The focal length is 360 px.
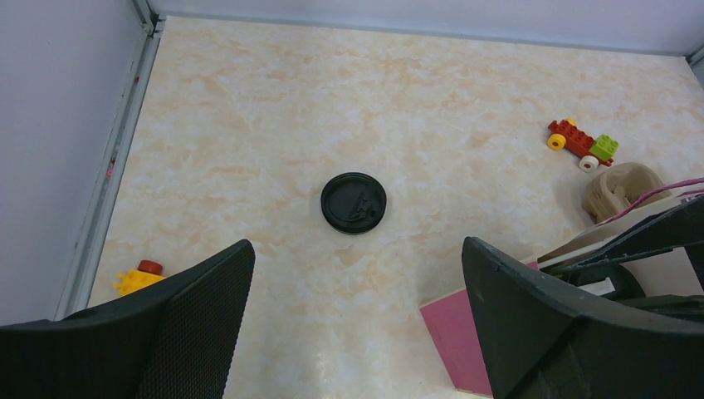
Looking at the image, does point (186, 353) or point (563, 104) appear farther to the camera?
point (563, 104)

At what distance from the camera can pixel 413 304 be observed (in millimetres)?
487

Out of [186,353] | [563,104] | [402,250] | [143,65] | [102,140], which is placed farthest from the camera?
[563,104]

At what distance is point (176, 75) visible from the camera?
606 millimetres

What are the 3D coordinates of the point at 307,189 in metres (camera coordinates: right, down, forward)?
(-0.076, -0.016, 0.543)

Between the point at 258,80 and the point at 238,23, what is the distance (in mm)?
149

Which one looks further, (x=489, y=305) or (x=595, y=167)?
(x=595, y=167)

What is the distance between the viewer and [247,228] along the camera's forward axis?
19.85 inches

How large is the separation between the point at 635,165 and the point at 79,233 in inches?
32.48

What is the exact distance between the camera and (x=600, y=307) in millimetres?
77

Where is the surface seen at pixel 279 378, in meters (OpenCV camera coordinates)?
(-0.094, 0.215, 0.428)

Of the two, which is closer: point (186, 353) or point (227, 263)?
point (186, 353)

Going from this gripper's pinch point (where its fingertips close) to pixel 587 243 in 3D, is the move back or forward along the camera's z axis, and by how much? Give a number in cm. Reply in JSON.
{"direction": "forward", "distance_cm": 11.9}

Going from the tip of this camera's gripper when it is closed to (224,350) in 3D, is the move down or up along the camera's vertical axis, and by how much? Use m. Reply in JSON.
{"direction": "down", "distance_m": 0.030}

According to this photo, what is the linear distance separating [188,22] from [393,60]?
0.391 m

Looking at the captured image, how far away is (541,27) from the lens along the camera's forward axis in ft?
2.461

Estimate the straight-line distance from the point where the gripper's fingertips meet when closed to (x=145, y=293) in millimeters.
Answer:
80

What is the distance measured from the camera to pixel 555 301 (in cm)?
8.2

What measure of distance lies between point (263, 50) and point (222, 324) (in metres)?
0.639

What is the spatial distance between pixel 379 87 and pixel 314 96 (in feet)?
0.396

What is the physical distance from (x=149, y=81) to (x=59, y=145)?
0.592 feet

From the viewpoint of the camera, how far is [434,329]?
45.3 cm

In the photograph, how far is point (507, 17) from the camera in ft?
2.392

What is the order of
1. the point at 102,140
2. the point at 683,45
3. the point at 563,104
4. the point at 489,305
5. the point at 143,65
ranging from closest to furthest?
the point at 489,305 < the point at 102,140 < the point at 143,65 < the point at 563,104 < the point at 683,45

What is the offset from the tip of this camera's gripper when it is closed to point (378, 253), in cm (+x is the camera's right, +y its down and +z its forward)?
(2.9, 5.8, 36.3)

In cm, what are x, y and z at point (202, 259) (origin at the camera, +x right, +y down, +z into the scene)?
(-20.8, 8.0, 47.8)

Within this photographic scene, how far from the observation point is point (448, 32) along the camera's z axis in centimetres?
74.3
